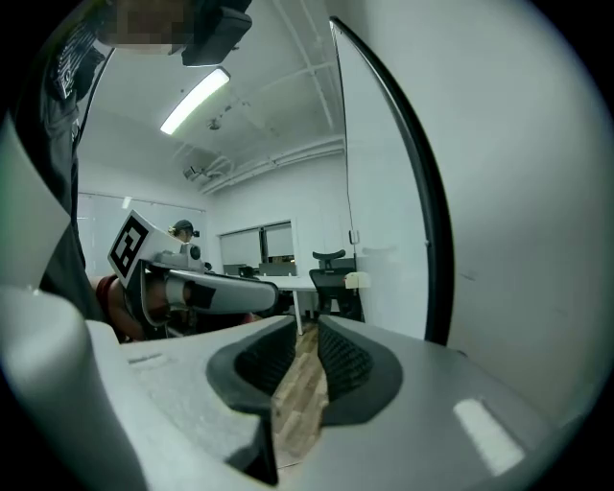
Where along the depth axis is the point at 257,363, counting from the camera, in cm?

6.2 centimeters

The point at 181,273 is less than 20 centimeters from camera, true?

yes

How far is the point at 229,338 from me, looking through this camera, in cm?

6.4 centimeters

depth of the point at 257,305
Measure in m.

0.134 meters

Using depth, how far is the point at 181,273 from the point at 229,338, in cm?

9.2 centimeters

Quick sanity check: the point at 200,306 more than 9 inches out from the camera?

no

